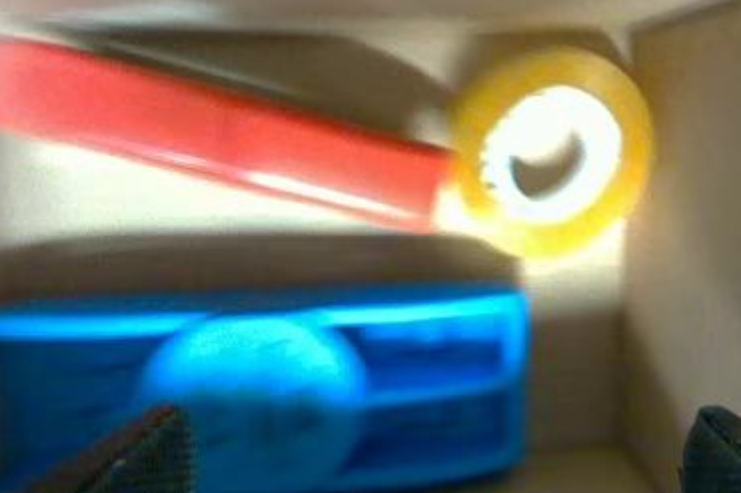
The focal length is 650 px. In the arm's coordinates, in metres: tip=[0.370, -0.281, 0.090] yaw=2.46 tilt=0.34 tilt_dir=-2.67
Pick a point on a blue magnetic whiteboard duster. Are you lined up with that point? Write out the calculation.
Blue magnetic whiteboard duster: pixel (346, 388)
Spot straight below the gripper: (388, 295)
Error right in the image ≈ -0.012 m
Error up in the image ≈ -0.022 m
Image right, in the arm's axes = (cos(yaw), sin(yaw)) = (cos(2.46), sin(2.46)) = (-0.777, 0.630)
Image up, in the arm's axes = (-sin(yaw), cos(yaw)) = (-0.630, -0.777)
Move = error right × image right + error up × image up = -0.012 × (-0.777, 0.630) + (-0.022) × (-0.630, -0.777) = (0.023, 0.010) m
Goal = tip + move = (0.370, -0.281) + (0.023, 0.010) = (0.393, -0.271) m
Length of the move = √(0.023² + 0.010²) = 0.025 m
Lined up (within 0.02 m)? 0.025 ≥ 0.02, so no
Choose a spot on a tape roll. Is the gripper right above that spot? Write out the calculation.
Tape roll: pixel (556, 92)
Spot straight below the gripper: (388, 295)
Error right in the image ≈ 0.044 m
Error up in the image ≈ 0.054 m
Image right, in the arm's axes = (cos(yaw), sin(yaw)) = (cos(2.46), sin(2.46)) = (-0.777, 0.630)
Image up, in the arm's axes = (-sin(yaw), cos(yaw)) = (-0.630, -0.777)
Move = error right × image right + error up × image up = 0.044 × (-0.777, 0.630) + 0.054 × (-0.630, -0.777) = (-0.068, -0.014) m
Goal = tip + move = (0.370, -0.281) + (-0.068, -0.014) = (0.302, -0.295) m
Length of the move = √((-0.068)² + (-0.014)²) = 0.069 m
Lined up (within 0.02 m)? 0.069 ≥ 0.02, so no
